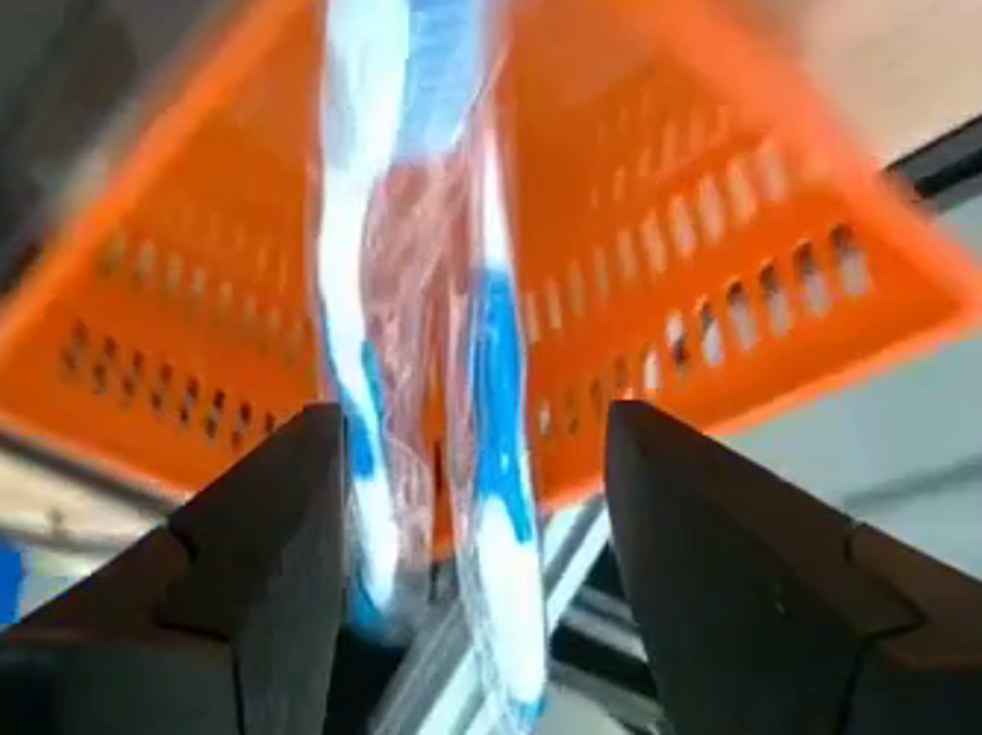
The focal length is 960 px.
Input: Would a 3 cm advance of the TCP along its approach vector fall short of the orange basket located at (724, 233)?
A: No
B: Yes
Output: B
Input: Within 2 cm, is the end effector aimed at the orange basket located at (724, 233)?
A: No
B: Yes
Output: A
